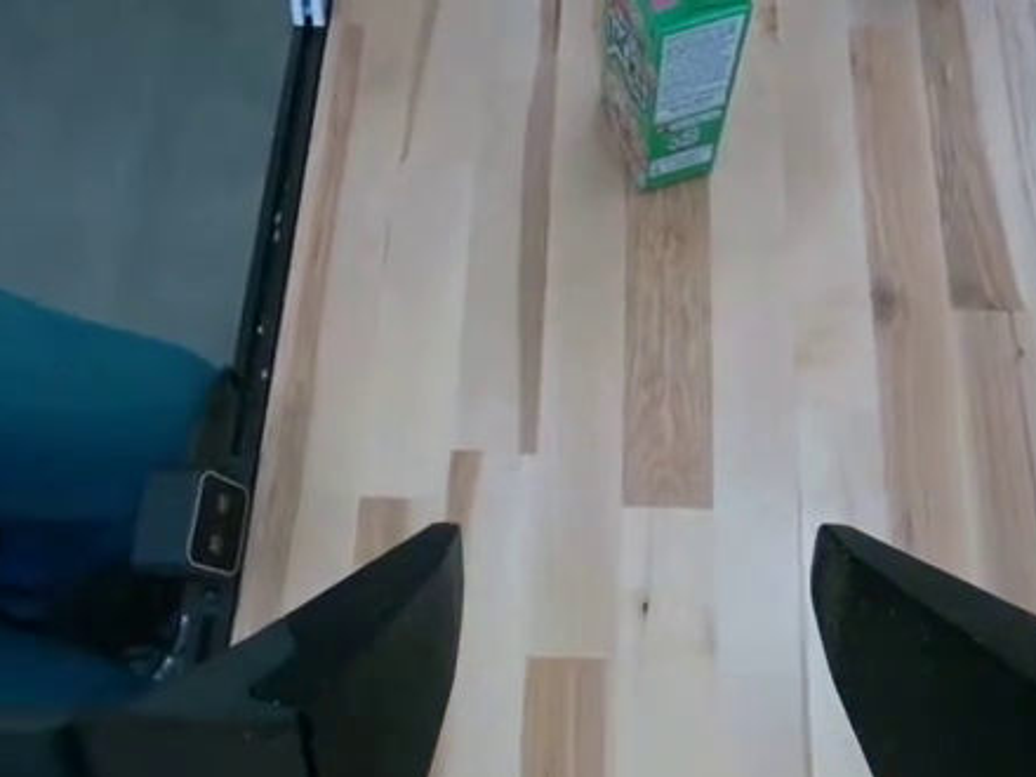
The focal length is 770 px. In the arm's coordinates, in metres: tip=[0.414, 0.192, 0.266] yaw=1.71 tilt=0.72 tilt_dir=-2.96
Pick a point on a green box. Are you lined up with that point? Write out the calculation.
Green box: pixel (679, 83)
Spot straight below the gripper: (619, 670)
Offset right in the picture ≈ 0.032 m
Offset up in the picture ≈ 0.256 m
Picture right, in the arm's axes = (cos(yaw), sin(yaw)) = (cos(1.71), sin(1.71)) = (-0.139, 0.990)
Picture up, in the arm's axes = (-sin(yaw), cos(yaw)) = (-0.990, -0.139)
Move = offset right × picture right + offset up × picture up = 0.032 × (-0.139, 0.990) + 0.256 × (-0.990, -0.139) = (-0.258, -0.004) m
Target = tip + move = (0.414, 0.192) + (-0.258, -0.004) = (0.156, 0.188) m
Distance to move = √((-0.258)² + (-0.004)²) = 0.258 m
Lined up (within 0.02 m)? 0.258 ≥ 0.02, so no
